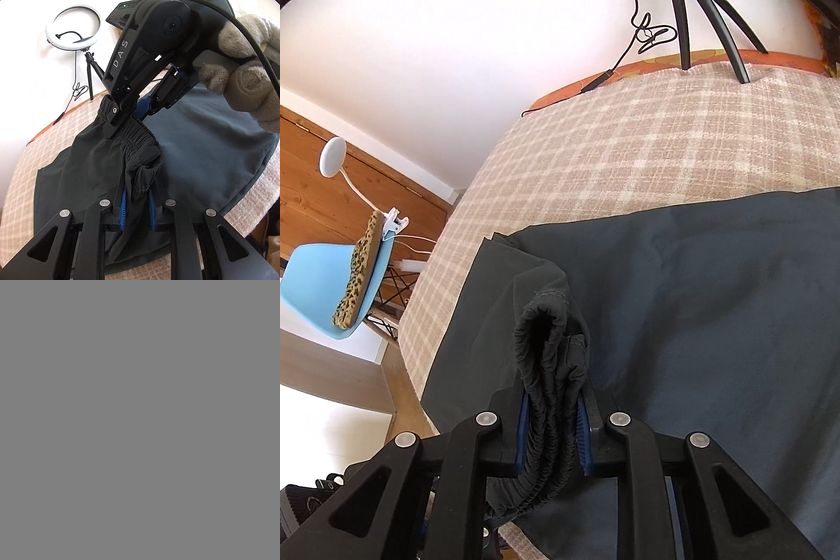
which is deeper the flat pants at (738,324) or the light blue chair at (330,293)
The light blue chair.
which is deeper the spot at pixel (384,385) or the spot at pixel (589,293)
The spot at pixel (384,385).
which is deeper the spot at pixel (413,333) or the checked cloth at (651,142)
The spot at pixel (413,333).
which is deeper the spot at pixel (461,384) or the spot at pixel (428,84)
The spot at pixel (428,84).
